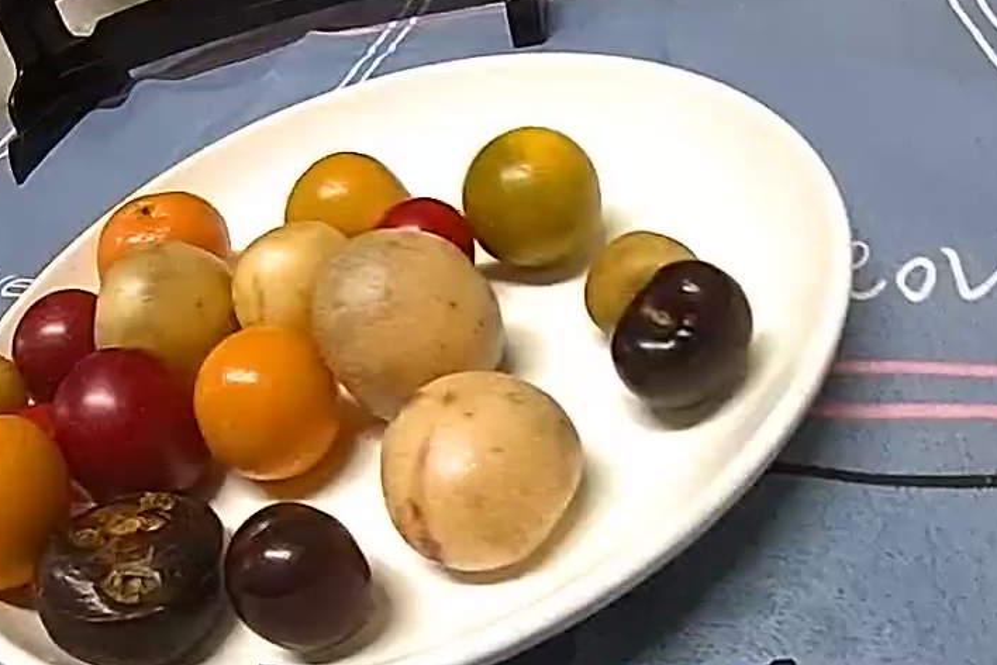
Q1. If a zoomed-in crop is centered on the dark brown fruit at 131,572 and I want it on the dark purple fruit at 296,572 instead, which way do I slide the crop, right or left?
Options: right | left
A1. right

Q2. After spinning the image half a turn, is the dark purple fruit at 296,572 on the right-hand side?
Options: no | yes
A2. yes

